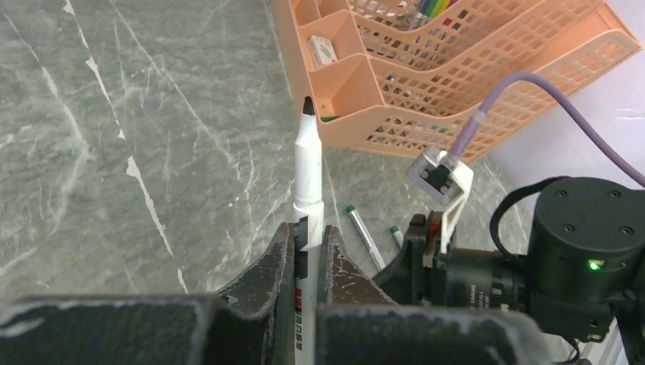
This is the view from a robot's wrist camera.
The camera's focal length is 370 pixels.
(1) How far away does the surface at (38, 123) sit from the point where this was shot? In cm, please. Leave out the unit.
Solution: 31.0
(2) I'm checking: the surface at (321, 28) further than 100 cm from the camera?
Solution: no
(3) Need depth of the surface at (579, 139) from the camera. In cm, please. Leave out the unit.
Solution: 62.7
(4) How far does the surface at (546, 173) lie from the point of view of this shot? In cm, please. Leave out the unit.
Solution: 67.7
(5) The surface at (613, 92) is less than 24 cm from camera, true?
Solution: no
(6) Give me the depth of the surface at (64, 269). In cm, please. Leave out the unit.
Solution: 26.8
